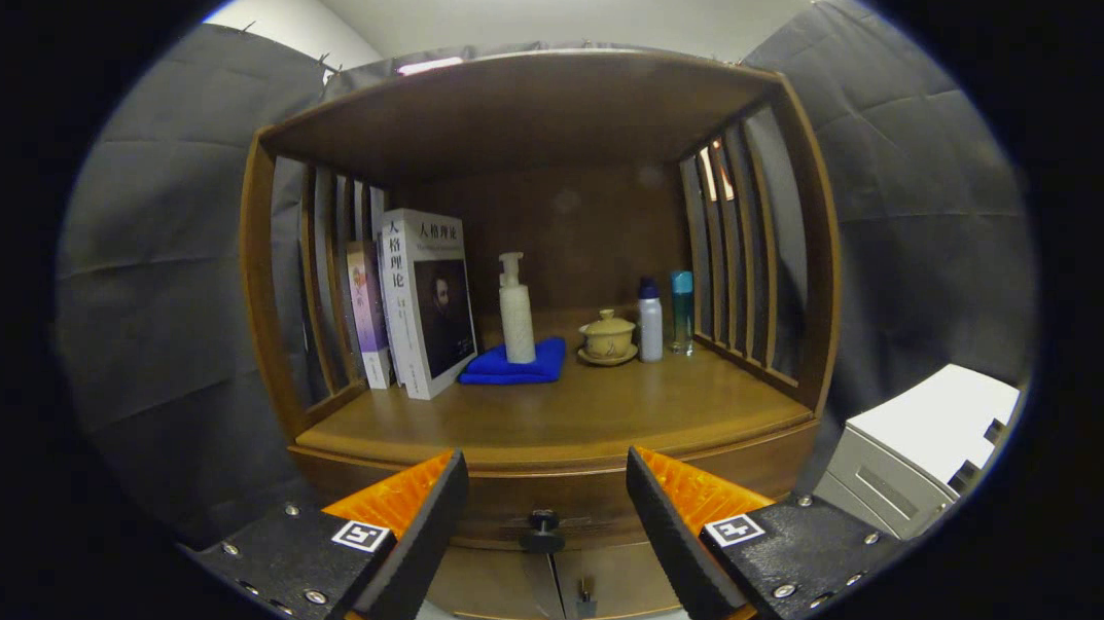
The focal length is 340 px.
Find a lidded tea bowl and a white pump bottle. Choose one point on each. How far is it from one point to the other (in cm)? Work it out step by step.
Lidded tea bowl: at (606, 336), depth ≈ 45.6 cm
White pump bottle: at (517, 313), depth ≈ 48.2 cm
Offset in the image plane ≈ 13.0 cm
Depth offset = 48.2 - 45.6 = 2.6 cm
Total distance = √(offset in the image plane² + depth offset²) = √(13.0² + 2.6²) = 13.3 cm
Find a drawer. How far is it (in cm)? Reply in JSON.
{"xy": [548, 499], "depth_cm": 23.8}
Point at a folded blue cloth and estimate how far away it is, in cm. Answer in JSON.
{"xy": [509, 373], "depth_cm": 43.8}
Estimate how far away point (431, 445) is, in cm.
27.9
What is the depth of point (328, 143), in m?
0.286
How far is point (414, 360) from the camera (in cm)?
38.7
